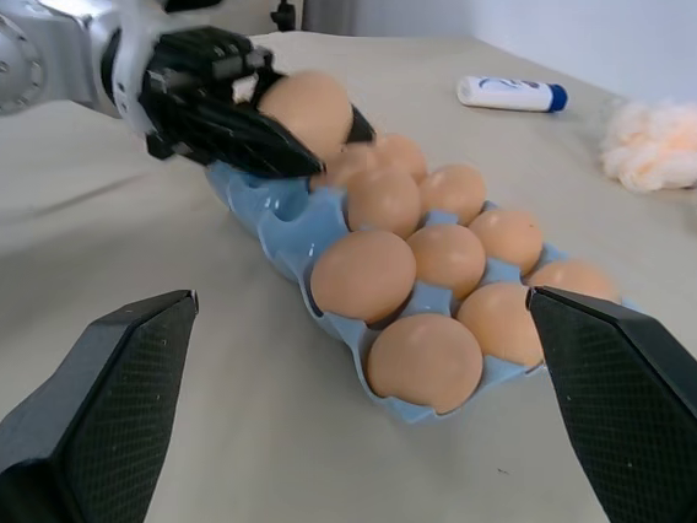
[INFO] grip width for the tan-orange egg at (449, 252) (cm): 4
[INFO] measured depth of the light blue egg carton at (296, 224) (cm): 24
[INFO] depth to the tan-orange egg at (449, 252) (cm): 23
